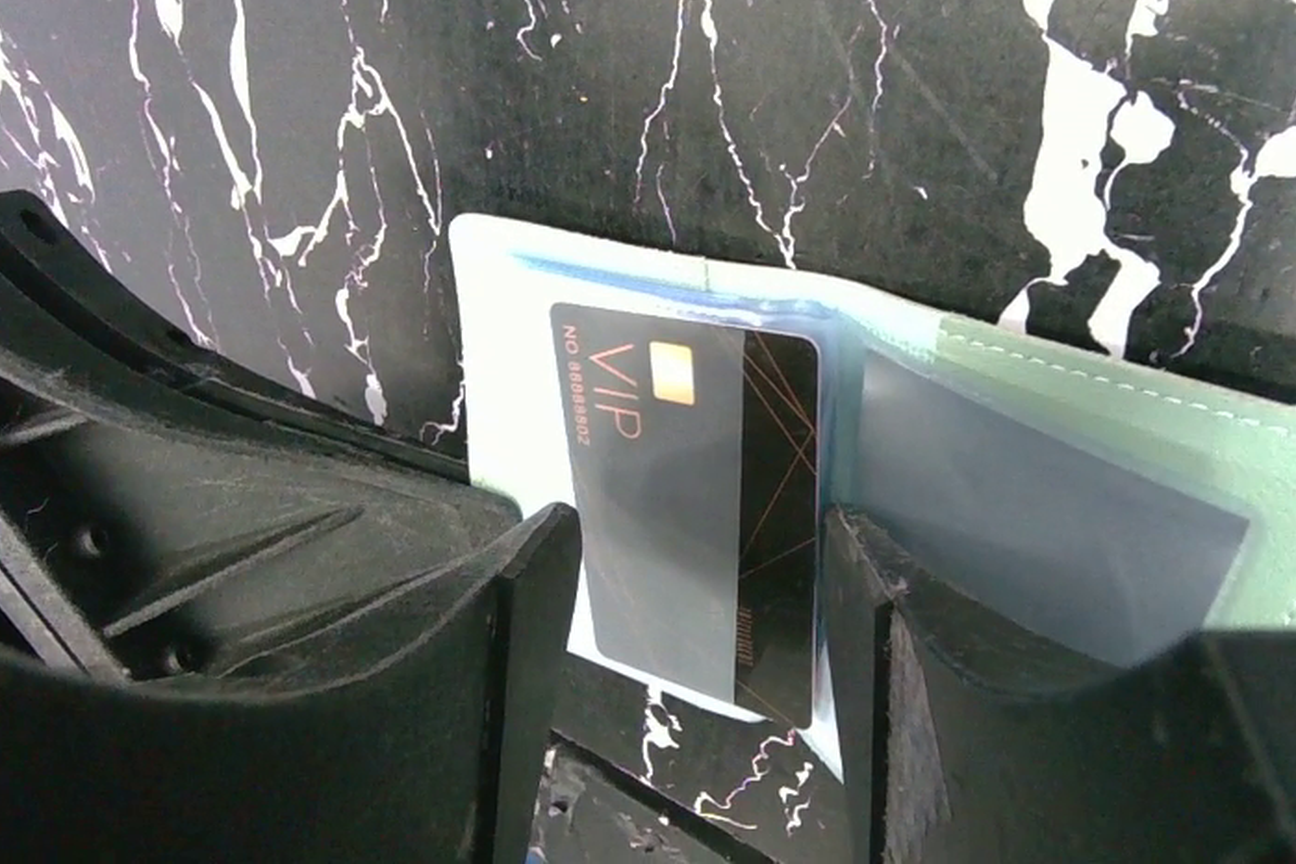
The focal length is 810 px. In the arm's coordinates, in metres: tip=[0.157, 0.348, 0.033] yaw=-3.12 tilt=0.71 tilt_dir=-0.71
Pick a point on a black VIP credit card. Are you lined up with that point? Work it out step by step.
Black VIP credit card: at (688, 395)
Where the gripper would land if it went straight down: (708, 512)
Error right in the image ≈ -0.002 m
Error up in the image ≈ 0.024 m
Image right, in the arm's axes = (cos(yaw), sin(yaw)) = (cos(-3.12), sin(-3.12)) = (-1.000, -0.022)
Image up, in the arm's axes = (-sin(yaw), cos(yaw)) = (0.022, -1.000)
Move = error right * image right + error up * image up = -0.002 * (-1.000, -0.022) + 0.024 * (0.022, -1.000) = (0.003, -0.024) m
Goal = tip + move = (0.157, 0.348) + (0.003, -0.024) = (0.160, 0.324) m
Length of the move = sqrt(0.003^2 + (-0.024)^2) = 0.024 m
Lined up (within 0.02 m)? 0.024 >= 0.02, so no
